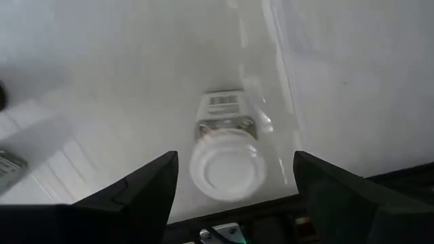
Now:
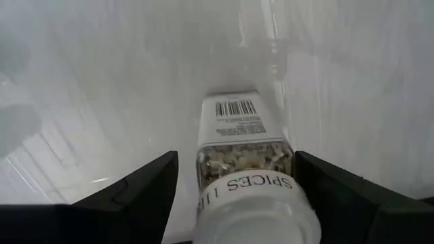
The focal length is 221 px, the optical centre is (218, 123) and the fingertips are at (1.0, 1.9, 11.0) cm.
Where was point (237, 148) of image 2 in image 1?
[220, 121]
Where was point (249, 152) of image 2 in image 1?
[227, 123]
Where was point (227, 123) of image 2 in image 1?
[216, 108]
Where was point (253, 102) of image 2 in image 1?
[237, 96]
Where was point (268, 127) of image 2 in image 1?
[243, 110]
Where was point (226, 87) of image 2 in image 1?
[219, 87]
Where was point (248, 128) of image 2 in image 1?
[229, 110]
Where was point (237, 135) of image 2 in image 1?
[220, 114]
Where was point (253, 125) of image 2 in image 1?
[233, 109]
